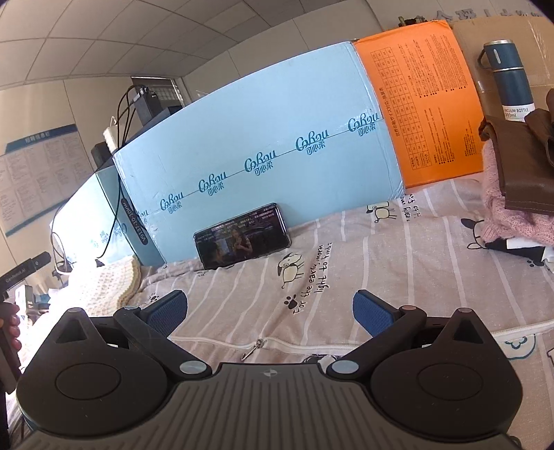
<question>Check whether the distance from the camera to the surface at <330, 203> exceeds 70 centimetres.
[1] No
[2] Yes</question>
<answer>1</answer>
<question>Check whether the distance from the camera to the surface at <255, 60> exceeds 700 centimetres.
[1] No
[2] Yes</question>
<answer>1</answer>
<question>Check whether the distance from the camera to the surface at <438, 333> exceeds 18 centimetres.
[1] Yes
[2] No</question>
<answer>2</answer>
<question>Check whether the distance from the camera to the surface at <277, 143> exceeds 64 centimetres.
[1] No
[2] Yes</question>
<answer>1</answer>
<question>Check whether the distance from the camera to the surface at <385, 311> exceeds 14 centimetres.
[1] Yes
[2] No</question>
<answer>2</answer>
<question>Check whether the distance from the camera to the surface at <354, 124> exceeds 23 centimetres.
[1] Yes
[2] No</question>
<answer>1</answer>
